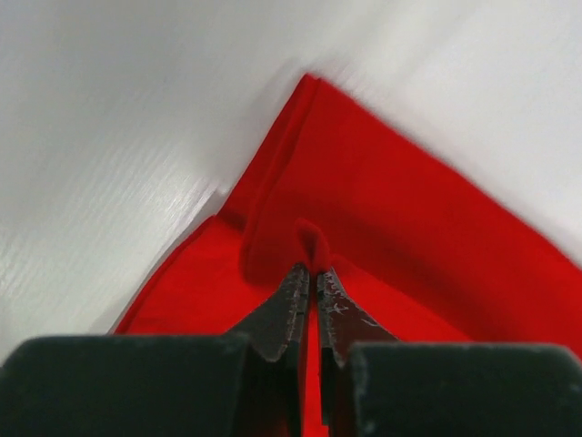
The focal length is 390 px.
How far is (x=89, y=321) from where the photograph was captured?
8.06 inches

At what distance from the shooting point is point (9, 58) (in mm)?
149

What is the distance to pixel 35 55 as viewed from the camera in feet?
0.49

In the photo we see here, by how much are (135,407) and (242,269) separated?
0.17 metres

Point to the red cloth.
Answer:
(312,238)

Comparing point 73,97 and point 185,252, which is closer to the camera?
point 73,97

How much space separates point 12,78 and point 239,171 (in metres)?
0.09

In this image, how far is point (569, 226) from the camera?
21.6 cm

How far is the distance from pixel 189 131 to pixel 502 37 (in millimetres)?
142

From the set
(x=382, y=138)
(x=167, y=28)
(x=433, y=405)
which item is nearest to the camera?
(x=433, y=405)

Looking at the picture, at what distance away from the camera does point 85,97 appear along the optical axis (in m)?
0.16

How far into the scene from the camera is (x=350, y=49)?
0.16 m

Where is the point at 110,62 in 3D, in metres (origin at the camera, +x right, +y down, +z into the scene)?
(-0.068, -0.059, 0.153)

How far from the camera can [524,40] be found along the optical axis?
16.6 centimetres

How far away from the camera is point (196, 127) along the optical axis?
0.549 feet

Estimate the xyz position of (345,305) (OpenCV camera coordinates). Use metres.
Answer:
(0.014, 0.022, 0.099)

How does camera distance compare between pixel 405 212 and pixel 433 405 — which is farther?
pixel 405 212

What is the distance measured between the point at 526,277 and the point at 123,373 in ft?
0.81
